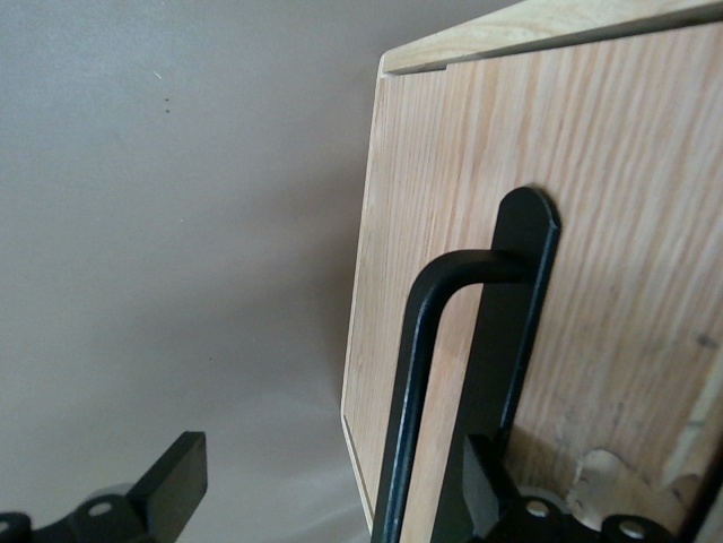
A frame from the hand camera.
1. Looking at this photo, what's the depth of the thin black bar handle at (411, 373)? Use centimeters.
approximately 12.8 centimeters
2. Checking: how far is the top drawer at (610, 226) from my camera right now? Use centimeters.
approximately 10.1 centimeters
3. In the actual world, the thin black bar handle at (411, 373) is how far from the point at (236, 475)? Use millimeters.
approximately 394 millimeters
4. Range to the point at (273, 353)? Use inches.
approximately 15.9 inches
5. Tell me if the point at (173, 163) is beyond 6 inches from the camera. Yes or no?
yes
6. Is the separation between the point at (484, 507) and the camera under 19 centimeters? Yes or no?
yes
